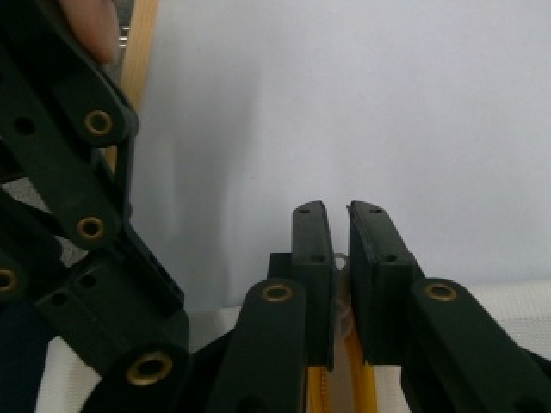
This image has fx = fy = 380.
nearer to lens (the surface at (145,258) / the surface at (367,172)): surface at (145,258)
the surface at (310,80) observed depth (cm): 15.2
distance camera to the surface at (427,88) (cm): 14.5
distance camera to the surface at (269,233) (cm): 12.7
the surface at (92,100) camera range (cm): 7.7
